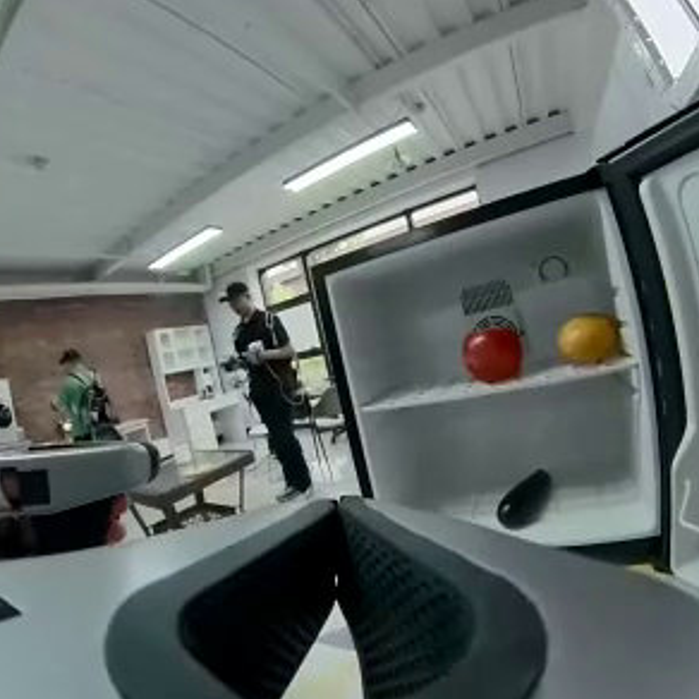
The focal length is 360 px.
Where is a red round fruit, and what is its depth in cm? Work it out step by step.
Pixel: (494, 345)
Edge pixels: (463, 353), (523, 353)
Apparent size = 523 - 463 = 60 px
Actual size ≈ 7.7 cm
Depth = focal length * actual size / apparent size = 360 * 7.7 / 60 = 46.2 cm
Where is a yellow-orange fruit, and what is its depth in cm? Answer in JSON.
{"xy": [590, 336], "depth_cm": 37.4}
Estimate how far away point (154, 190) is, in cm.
303.7
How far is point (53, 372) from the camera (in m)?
3.578
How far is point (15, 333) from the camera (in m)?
3.327
